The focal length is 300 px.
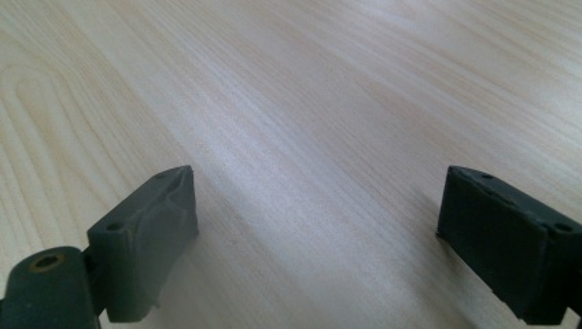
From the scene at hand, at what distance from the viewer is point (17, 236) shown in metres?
0.10

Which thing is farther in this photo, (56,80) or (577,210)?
(56,80)

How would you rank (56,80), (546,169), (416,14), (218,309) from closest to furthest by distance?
(218,309) → (546,169) → (56,80) → (416,14)

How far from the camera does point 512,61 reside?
0.14 metres

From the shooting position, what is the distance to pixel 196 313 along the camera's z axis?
0.09 m

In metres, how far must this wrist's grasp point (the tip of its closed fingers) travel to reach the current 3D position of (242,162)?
0.03

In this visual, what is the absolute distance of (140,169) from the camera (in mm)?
114

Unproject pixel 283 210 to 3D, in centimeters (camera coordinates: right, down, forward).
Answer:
(-0.3, 1.6, 10.6)

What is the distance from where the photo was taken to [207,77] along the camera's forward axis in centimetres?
13.6

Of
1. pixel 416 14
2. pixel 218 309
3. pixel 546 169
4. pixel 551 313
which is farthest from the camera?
pixel 416 14

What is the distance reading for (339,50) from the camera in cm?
14.4

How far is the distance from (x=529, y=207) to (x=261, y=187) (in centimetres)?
7.8

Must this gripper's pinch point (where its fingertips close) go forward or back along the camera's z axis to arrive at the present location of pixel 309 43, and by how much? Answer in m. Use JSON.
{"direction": "forward", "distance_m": 0.034}

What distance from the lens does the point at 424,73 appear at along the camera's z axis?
136mm

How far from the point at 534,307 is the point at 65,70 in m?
0.19

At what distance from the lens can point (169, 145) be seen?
11.9 centimetres

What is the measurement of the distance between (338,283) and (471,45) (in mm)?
131

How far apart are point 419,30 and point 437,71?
28 millimetres

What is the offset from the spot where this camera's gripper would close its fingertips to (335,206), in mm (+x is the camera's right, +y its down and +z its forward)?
(7, 9, -6)

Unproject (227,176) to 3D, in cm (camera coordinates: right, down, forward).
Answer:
(-2.4, 0.5, 11.2)

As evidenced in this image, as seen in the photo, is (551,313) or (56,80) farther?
(56,80)

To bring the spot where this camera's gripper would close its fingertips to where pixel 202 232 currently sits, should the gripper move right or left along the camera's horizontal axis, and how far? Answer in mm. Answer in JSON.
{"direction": "left", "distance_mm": 39}

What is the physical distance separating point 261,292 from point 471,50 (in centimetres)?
14.5

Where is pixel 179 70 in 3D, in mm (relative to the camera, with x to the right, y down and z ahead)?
(-52, -44, 138)

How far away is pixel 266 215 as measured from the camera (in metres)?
0.10

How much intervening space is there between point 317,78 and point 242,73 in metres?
0.04
